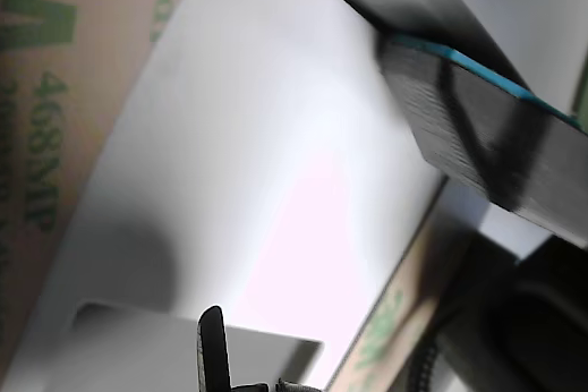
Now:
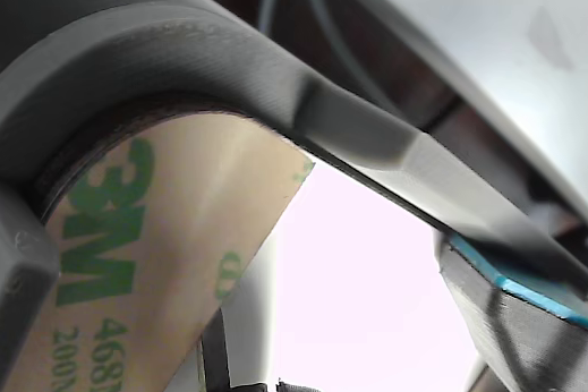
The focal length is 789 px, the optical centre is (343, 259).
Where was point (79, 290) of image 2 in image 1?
[19, 34]
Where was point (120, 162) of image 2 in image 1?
out of view
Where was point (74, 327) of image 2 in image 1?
[10, 78]
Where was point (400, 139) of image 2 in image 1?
out of view
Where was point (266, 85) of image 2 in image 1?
out of view
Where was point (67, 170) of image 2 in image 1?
out of view
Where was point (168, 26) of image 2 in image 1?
out of view
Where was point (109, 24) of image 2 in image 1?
out of view
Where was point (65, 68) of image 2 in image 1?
out of view
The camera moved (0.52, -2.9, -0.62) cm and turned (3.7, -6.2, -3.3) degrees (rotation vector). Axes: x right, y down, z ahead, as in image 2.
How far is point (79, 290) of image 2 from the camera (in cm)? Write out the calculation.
Match in image 1: (19, 34)
Lens distortion: too large to triangulate
Depth ≈ 9.9 cm
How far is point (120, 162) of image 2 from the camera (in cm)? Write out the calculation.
Match in image 1: out of view, so can't triangulate
Depth ≈ 9.4 cm
